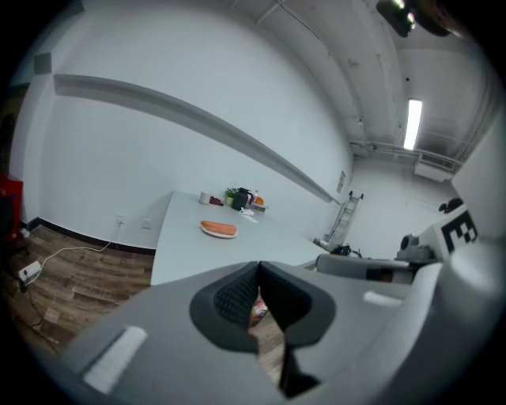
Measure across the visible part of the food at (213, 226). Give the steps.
Actual size ≈ 15.8 cm
Edges: (201, 224), (235, 231)
Apparent size = √((235 - 201)² + (231 - 224)²) = 35 px
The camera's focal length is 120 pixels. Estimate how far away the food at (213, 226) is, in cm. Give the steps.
Depth = focal length × actual size / apparent size = 120 × 15.8 / 35 = 54.2 cm
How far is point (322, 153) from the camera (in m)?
1.786
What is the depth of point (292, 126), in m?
1.276
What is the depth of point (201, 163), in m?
1.000
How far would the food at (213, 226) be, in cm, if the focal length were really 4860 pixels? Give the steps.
Depth = focal length × actual size / apparent size = 4860 × 15.8 / 35 = 2193.9 cm
